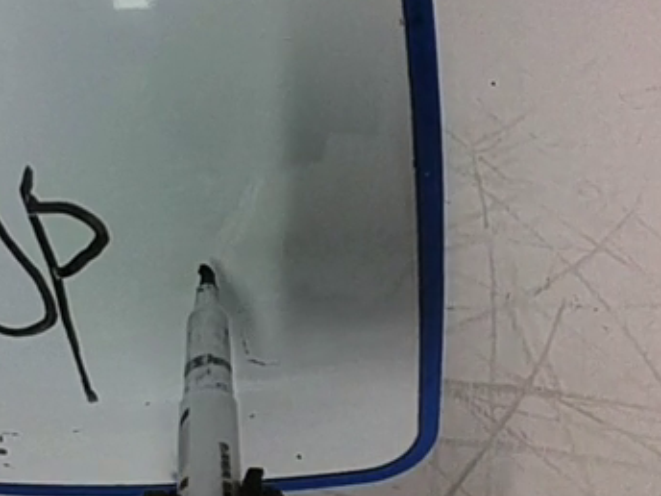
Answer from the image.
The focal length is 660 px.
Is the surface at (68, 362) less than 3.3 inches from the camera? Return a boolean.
false
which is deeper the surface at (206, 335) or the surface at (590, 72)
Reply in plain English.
It's the surface at (590, 72).
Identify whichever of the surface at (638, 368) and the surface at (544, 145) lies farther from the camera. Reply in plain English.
That would be the surface at (544, 145).
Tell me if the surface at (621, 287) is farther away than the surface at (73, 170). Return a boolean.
true
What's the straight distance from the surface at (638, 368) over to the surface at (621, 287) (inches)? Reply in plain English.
1.2 inches
